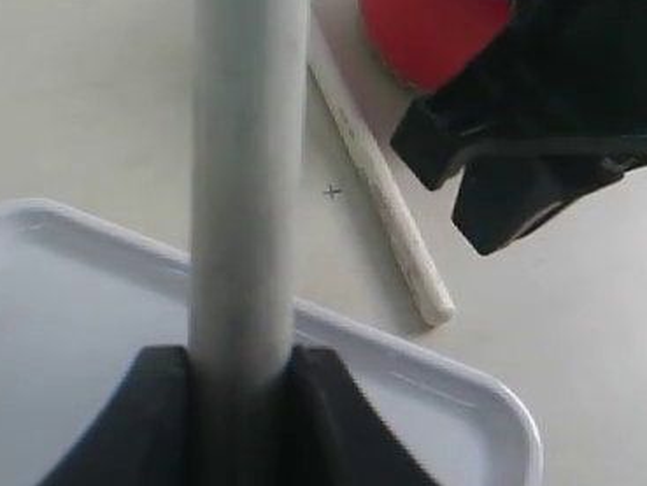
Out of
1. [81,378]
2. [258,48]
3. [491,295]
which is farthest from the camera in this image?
[491,295]

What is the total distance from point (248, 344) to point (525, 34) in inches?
8.11

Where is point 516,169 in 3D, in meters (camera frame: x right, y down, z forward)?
(0.063, -0.025, 0.292)

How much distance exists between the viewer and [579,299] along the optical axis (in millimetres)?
425

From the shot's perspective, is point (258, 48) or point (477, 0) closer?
point (258, 48)

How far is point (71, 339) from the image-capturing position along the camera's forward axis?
0.36 metres

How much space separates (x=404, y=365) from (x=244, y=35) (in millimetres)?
300

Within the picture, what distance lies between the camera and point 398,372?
1.255 ft

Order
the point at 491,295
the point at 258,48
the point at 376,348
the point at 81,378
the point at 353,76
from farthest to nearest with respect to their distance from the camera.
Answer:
1. the point at 353,76
2. the point at 491,295
3. the point at 376,348
4. the point at 81,378
5. the point at 258,48

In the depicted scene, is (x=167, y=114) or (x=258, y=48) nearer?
(x=258, y=48)

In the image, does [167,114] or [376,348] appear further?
[167,114]

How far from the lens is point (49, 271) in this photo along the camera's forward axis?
37.2 centimetres

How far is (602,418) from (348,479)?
0.34 meters

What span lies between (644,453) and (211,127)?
344 mm

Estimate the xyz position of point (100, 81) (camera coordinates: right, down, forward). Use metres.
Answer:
(-0.115, -0.083, 0.432)

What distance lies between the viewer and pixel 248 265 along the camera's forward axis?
0.10 meters

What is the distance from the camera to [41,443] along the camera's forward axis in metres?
0.34

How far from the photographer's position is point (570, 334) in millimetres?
415

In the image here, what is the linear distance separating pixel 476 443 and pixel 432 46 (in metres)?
0.19

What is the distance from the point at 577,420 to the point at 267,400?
1.037 feet

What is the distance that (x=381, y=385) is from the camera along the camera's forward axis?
380 mm

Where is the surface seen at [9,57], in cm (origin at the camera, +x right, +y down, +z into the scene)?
(-16.2, -9.6, 42.8)

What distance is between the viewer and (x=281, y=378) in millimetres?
109
